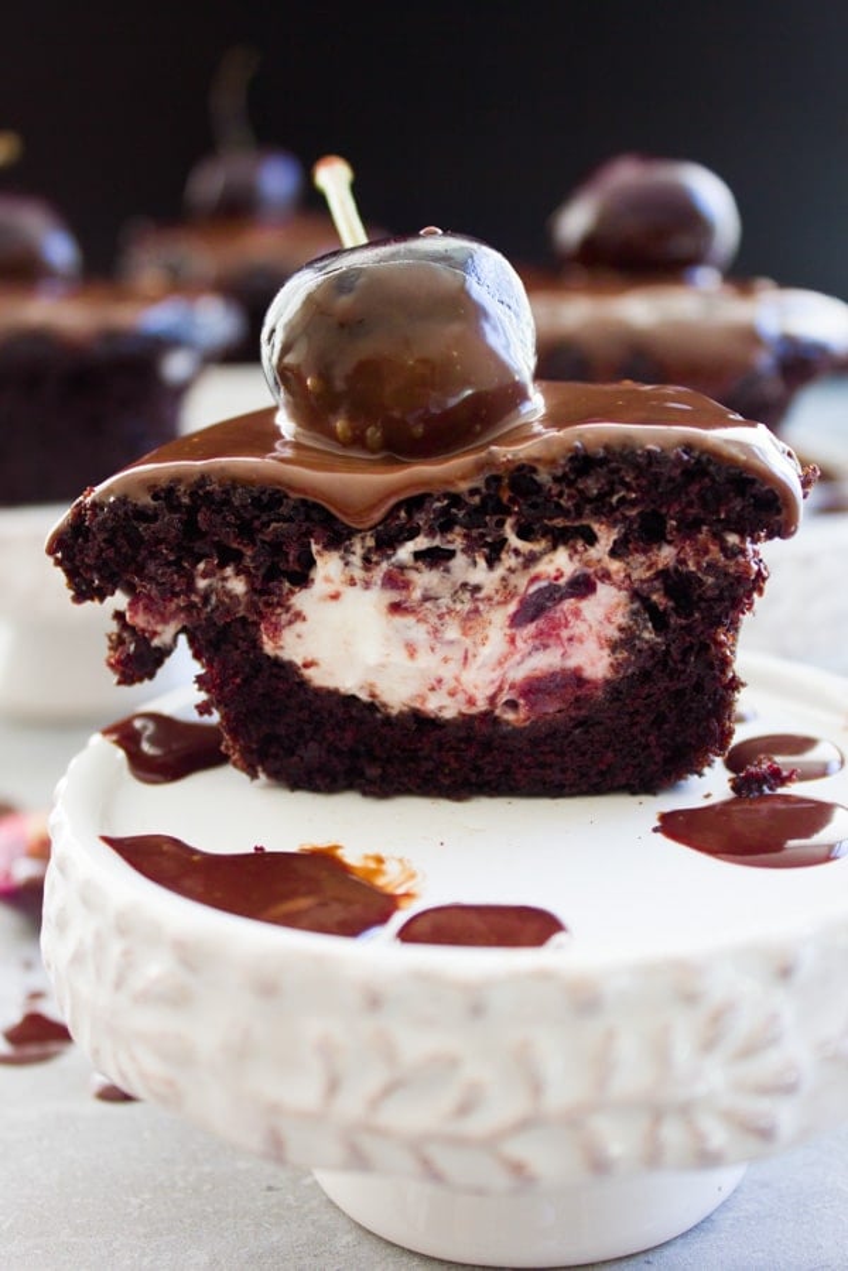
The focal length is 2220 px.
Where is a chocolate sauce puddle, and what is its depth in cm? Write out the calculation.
Position in the image: (263, 883)
Edge pixels: (102, 838), (393, 911)
Apparent size = √((393 - 102)² + (911 - 838)²) = 300 px
Real size ≈ 2.7 cm
Depth = focal length × real size / apparent size = 2220 × 2.7 / 300 = 20.0 cm
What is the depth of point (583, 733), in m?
0.222
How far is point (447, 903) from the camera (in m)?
0.196
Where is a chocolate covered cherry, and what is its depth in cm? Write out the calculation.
Position in the image: (403, 345)
Edge pixels: (265, 356), (533, 333)
Apparent size = √((533 - 265)² + (356 - 333)²) = 269 px
Real size ≈ 2.6 cm
Depth = focal length × real size / apparent size = 2220 × 2.6 / 269 = 21.5 cm
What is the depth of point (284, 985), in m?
0.186
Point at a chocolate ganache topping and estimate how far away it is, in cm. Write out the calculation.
Position in the image: (427, 387)
Edge pixels: (88, 494), (789, 449)
Apparent size = √((789 - 88)² + (494 - 449)²) = 702 px
Real size ≈ 6.7 cm
Depth = focal length × real size / apparent size = 2220 × 6.7 / 702 = 21.2 cm
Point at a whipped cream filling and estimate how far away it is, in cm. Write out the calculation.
Position in the image: (457, 627)
Edge pixels: (262, 633), (626, 624)
Apparent size = √((626 - 262)² + (633 - 624)²) = 364 px
Real size ≈ 3.6 cm
Depth = focal length × real size / apparent size = 2220 × 3.6 / 364 = 22.0 cm
